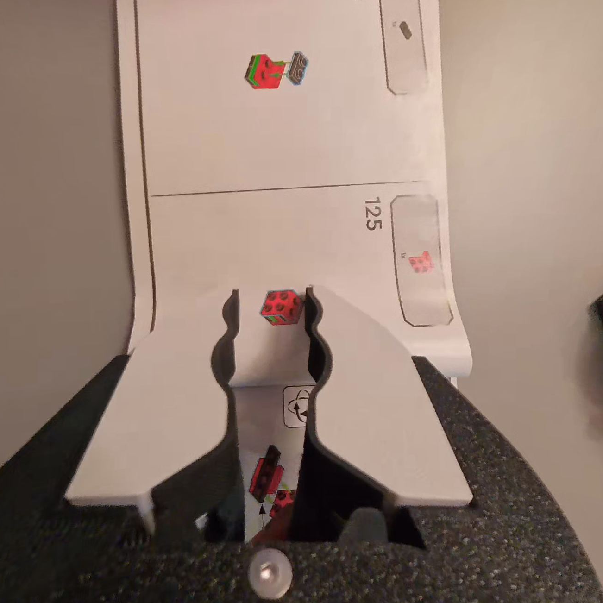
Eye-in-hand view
### Can you tell how far the point at <96, 67> is from the camera? I need it in millimetres.
Around 153 millimeters.

### Please report the distance between the lens and the point at <110, 135>. I need it in millimetres.
I'd say 151 millimeters.

### Give me the range from the camera to the point at <409, 245>. I need it in millimetres.
157 millimeters.

### Who's farther from the camera here, the point at <73, 270> or the point at <414, 385>?
I'd go with the point at <73, 270>.

